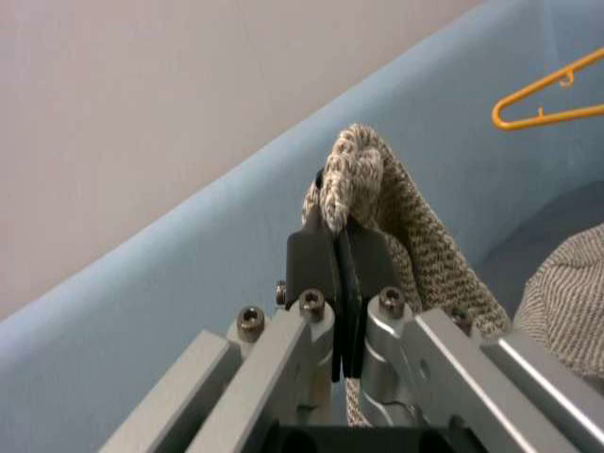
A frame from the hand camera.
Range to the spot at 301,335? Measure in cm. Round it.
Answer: 8 cm
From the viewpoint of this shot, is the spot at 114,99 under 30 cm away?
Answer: No
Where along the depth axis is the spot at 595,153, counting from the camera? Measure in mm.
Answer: 672 mm
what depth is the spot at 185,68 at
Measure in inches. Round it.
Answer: 24 in
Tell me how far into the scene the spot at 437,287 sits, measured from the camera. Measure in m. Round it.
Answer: 0.16 m
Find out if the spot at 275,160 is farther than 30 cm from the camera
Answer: Yes
